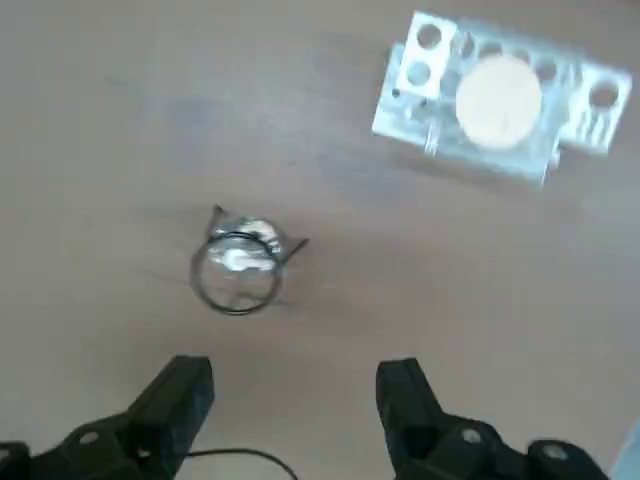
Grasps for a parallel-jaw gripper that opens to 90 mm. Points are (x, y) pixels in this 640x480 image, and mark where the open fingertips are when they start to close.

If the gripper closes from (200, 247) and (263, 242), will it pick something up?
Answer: No

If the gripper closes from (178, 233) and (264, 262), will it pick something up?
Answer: No

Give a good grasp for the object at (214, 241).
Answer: [[235, 215], [240, 273]]

